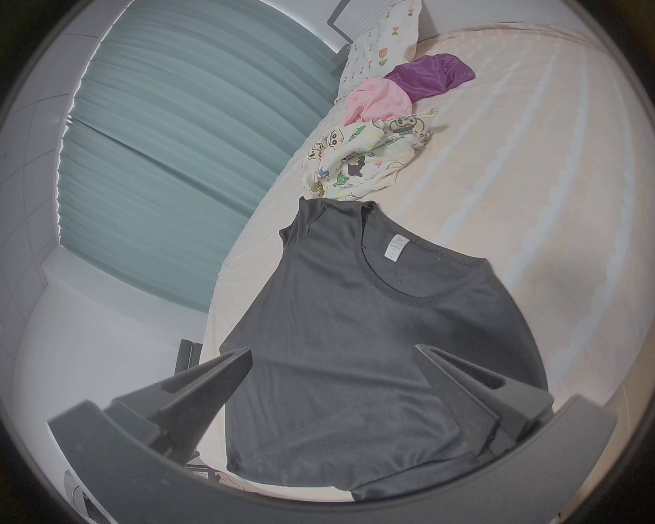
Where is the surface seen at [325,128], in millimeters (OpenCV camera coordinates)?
(-5, -667, 751)

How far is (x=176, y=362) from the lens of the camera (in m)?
1.566

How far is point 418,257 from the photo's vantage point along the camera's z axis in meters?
0.176

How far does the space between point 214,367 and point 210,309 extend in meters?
1.283

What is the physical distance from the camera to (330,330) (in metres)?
0.225

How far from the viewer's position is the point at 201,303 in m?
2.154

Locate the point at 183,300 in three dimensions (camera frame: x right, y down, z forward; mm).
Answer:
(-1992, 521, 2015)

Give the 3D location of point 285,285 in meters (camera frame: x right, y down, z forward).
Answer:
(-0.088, 0.049, 0.366)

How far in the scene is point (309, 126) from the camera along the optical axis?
127.1 cm

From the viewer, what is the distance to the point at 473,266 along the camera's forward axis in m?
0.130

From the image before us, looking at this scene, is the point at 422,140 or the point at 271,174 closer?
the point at 422,140

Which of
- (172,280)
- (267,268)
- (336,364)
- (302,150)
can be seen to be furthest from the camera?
(172,280)

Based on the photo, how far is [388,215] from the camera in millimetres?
234

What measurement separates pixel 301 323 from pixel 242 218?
64.39 inches

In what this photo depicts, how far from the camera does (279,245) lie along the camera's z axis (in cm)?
50.4

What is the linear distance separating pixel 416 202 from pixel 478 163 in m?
0.094

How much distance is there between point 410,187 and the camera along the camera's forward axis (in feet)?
0.730

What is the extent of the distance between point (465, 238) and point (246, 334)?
48.4 cm

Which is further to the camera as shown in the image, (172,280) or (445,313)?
(172,280)

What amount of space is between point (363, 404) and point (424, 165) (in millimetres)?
309

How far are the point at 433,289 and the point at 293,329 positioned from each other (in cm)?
22.5

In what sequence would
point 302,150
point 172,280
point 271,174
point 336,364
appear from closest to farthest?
point 336,364, point 302,150, point 271,174, point 172,280

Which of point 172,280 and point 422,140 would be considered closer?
point 422,140
